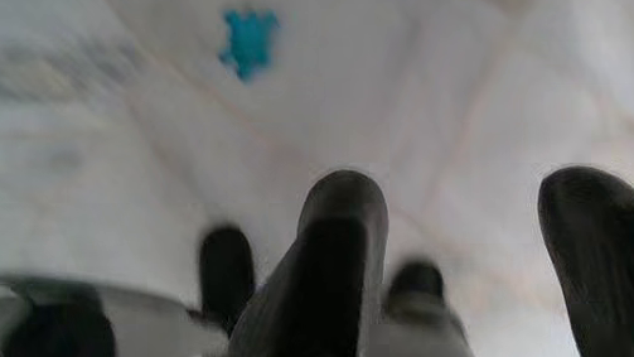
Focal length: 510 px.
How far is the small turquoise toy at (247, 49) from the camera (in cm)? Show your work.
Physical size: about 9.2 cm
Edge pixels: (245, 81), (251, 11)
Size in pixels = sqrt((251 - 245)^2 + (81 - 11)^2) = 70 px
Depth = focal length * physical size / size in pixels = 510 * 9.2 / 70 = 67.0 cm
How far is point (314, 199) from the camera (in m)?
0.098
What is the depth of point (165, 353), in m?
0.420
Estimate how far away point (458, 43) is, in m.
0.648
